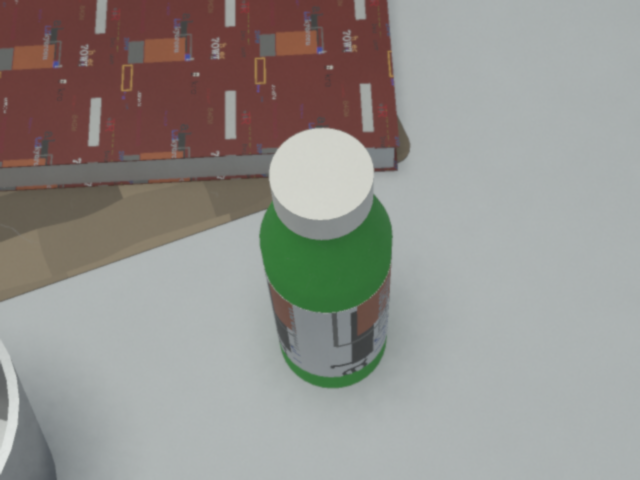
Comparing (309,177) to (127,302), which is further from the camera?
(127,302)

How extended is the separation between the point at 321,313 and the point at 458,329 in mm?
99

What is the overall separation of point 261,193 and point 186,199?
0.032m

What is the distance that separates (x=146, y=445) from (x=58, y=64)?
170mm

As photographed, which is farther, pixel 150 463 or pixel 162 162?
pixel 162 162

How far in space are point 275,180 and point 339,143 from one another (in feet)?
0.072

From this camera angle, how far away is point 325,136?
0.313 metres

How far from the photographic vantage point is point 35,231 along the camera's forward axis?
45.4cm

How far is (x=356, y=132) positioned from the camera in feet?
1.460

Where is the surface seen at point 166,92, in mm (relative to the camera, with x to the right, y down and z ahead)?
(-65, -63, 457)

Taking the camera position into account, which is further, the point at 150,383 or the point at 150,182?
the point at 150,182

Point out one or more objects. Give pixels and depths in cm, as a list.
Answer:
- bottle (327, 258): 32.3 cm

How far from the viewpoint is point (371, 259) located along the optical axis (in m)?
0.332

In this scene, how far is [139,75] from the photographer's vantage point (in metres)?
0.461

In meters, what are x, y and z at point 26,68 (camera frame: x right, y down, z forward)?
(-0.127, -0.074, 0.465)

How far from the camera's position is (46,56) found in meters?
0.467

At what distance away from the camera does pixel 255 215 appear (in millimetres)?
455

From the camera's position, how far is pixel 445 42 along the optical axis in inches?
19.26
